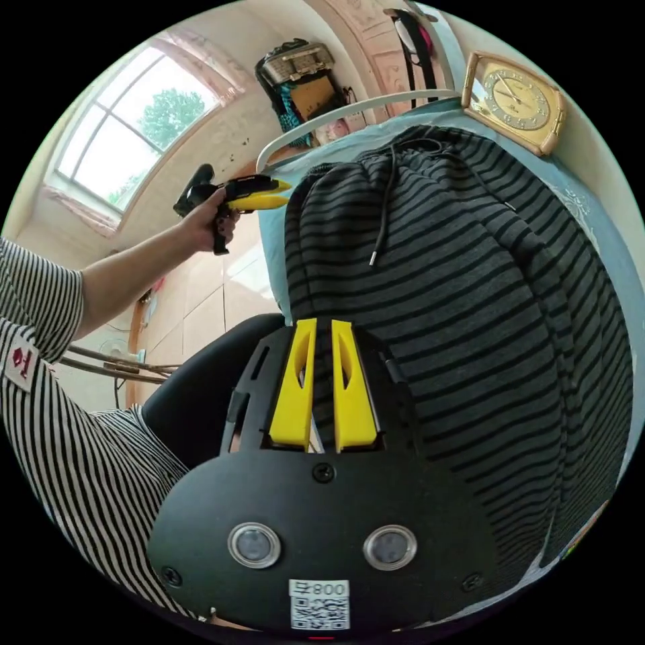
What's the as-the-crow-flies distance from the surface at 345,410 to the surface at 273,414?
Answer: about 28 millimeters
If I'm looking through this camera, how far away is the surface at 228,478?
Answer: about 40 millimeters
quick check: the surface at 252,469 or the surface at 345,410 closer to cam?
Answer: the surface at 252,469
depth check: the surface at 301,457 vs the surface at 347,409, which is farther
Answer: the surface at 347,409
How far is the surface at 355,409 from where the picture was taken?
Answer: about 68 millimeters
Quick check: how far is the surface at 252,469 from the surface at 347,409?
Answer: about 40 millimeters
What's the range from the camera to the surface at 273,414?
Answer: about 65 millimeters
